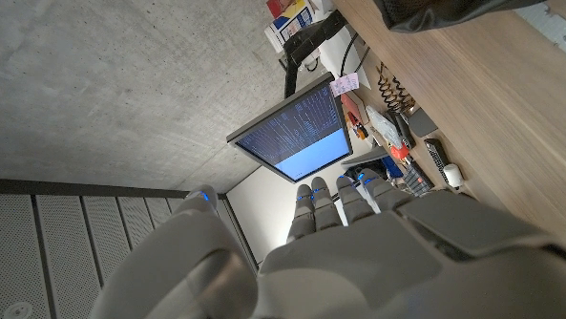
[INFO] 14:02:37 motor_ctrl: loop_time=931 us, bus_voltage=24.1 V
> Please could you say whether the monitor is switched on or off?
Switched on
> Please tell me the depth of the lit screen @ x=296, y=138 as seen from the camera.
81.9 cm
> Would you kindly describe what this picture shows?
A grey robotic hand with blue markings on its fingers reaches out near a cluttered wooden desk with a monitor, beside a concrete surface.
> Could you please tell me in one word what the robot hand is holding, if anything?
Nothing
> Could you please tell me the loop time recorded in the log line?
931 us
